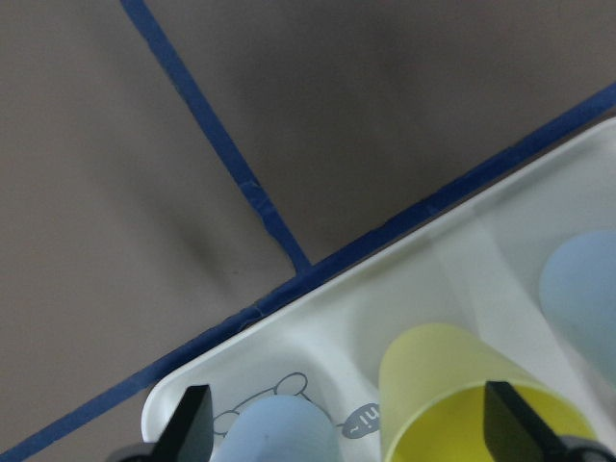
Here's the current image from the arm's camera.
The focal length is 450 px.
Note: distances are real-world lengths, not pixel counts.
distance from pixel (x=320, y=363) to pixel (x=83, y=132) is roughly 16.5 cm
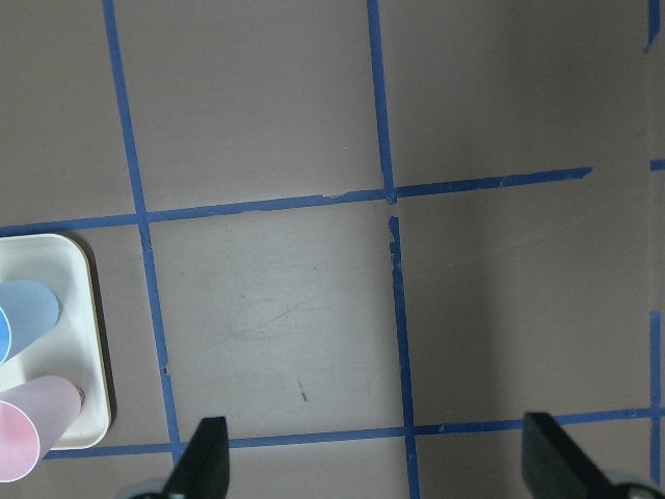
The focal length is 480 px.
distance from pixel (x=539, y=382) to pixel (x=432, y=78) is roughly 30.9 cm
